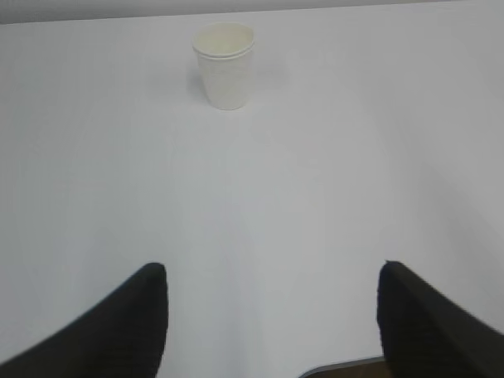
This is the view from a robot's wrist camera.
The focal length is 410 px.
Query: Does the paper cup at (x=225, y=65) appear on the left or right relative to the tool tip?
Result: left
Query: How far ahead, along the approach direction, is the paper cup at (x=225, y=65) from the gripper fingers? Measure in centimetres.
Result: 38.5 cm
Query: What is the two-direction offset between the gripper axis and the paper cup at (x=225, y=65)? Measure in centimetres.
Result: left by 5.1 cm, then up by 3.6 cm
